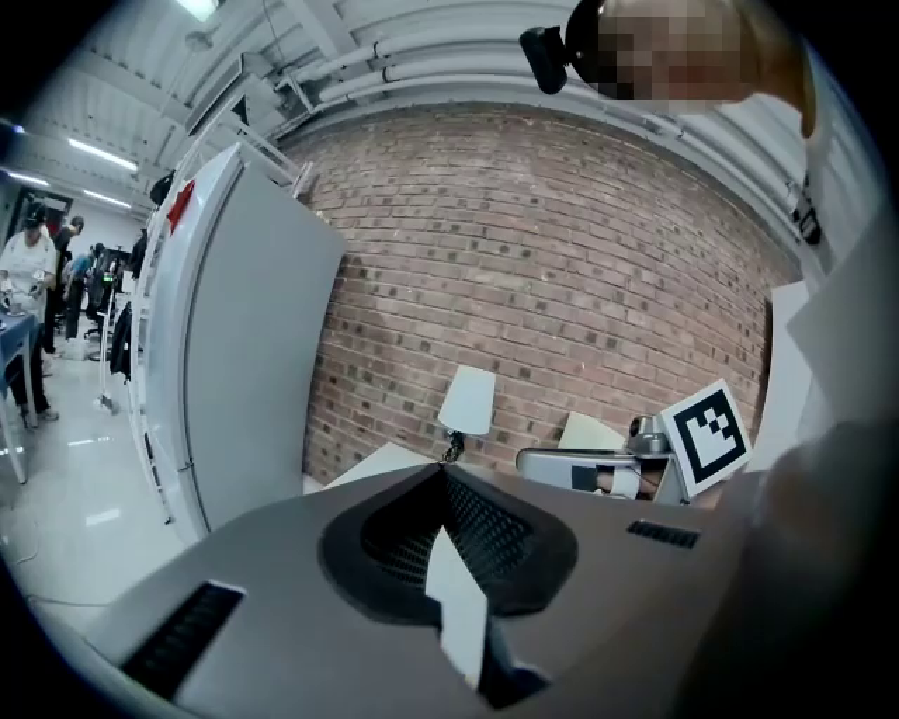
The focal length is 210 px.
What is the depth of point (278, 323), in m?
0.588
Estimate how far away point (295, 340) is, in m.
0.676
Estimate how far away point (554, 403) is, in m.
0.681
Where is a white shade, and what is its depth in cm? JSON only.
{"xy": [467, 410], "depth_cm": 57.2}
